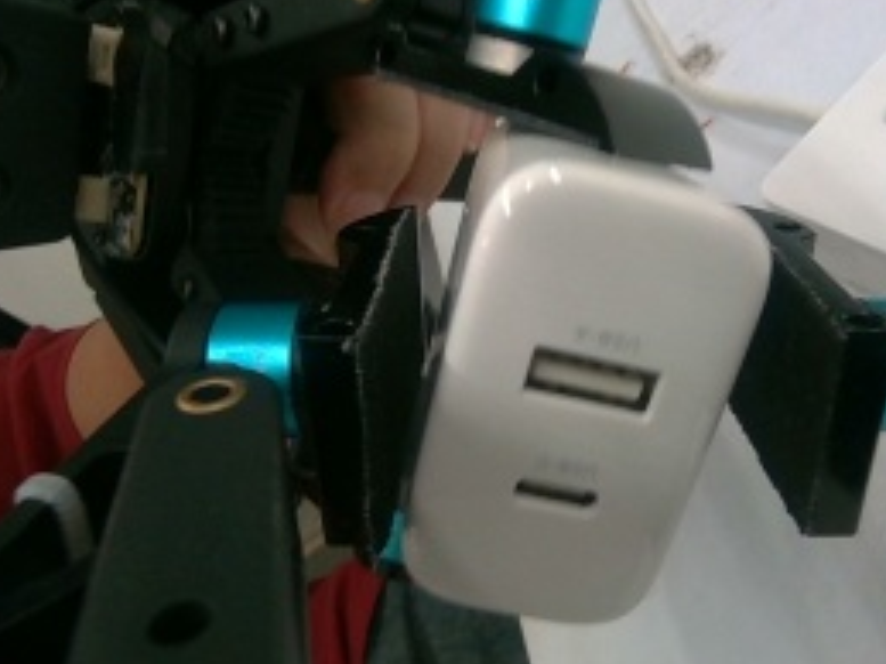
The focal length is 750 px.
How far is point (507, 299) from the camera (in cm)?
8.3
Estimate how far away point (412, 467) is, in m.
0.090
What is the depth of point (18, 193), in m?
0.138
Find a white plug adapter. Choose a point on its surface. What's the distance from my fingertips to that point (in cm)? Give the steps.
Where the fingertips would meet: at (567, 350), depth: about 11.2 cm
White plug adapter: at (614, 265), depth: about 8.2 cm
Forward = object depth - fingertip depth = 8.2 - 11.2 = -3.0 cm
Right of the fingertips: about 0.3 cm
Down from the fingertips: about -1.1 cm
Distance = sqrt(forward^2 + right^2 + down^2) = sqrt((-3.0)^2 + 0.3^2 + (-1.1)^2) = 3.2 cm
